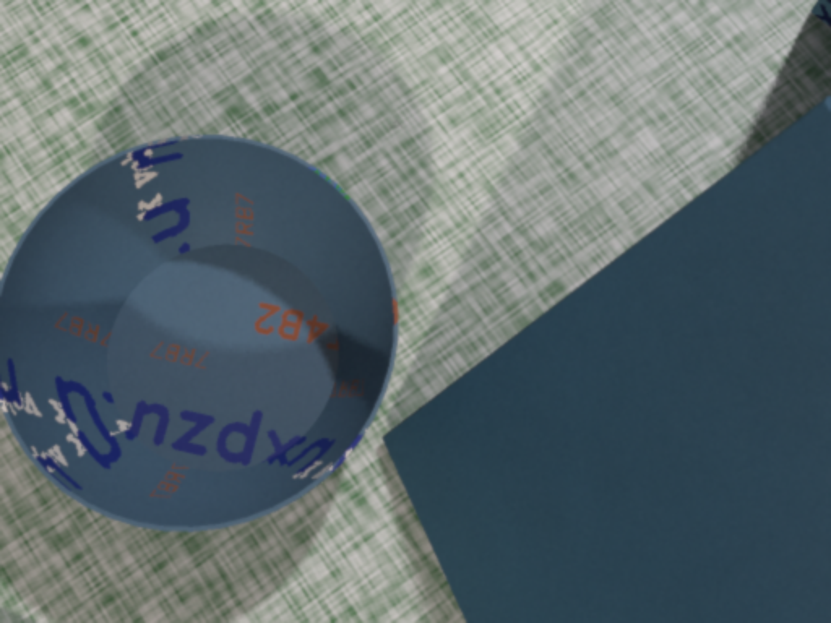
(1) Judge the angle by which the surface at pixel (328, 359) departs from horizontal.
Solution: 1°
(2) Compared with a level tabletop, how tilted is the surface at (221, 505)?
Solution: 64°
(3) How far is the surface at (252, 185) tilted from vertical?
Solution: 24°
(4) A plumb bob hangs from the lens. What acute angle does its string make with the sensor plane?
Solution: 76°
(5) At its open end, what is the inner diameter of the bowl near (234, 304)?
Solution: 3.6 inches
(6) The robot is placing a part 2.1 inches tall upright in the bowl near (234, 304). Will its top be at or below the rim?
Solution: no
